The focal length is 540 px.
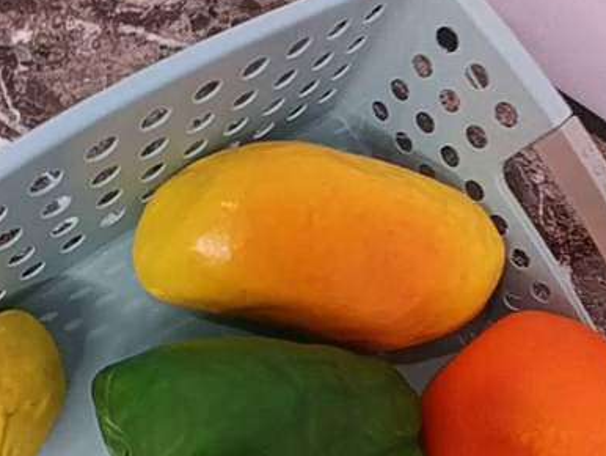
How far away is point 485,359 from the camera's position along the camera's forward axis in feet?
0.479

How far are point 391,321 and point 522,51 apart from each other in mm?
91

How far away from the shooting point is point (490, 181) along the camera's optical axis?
0.579 ft

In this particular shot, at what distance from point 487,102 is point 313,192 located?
0.064 metres

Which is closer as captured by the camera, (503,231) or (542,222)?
(503,231)

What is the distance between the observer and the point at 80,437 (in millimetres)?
155

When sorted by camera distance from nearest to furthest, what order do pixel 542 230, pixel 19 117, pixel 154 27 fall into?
1. pixel 19 117
2. pixel 154 27
3. pixel 542 230

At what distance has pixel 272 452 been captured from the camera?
117 millimetres

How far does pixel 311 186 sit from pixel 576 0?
0.651 ft

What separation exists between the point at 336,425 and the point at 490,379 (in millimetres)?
47

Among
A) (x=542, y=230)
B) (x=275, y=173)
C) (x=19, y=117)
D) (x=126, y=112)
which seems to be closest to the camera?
(x=126, y=112)

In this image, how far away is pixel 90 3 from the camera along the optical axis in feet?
0.663

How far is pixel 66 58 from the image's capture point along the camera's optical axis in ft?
0.632

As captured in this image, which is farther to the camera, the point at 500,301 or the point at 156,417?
the point at 500,301

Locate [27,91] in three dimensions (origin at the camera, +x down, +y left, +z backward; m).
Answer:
(-0.054, 0.105, -0.184)

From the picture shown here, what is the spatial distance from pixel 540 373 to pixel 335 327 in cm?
6.2

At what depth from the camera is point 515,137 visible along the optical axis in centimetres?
15.9

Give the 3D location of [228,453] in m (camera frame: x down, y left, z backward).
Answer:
(0.049, 0.016, -0.110)

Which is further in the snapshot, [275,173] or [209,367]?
[275,173]

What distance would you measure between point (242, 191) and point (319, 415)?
0.063 meters

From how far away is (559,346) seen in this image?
0.143 metres

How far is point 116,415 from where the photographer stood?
0.116 meters

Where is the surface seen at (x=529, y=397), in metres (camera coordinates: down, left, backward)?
(0.046, -0.063, -0.135)
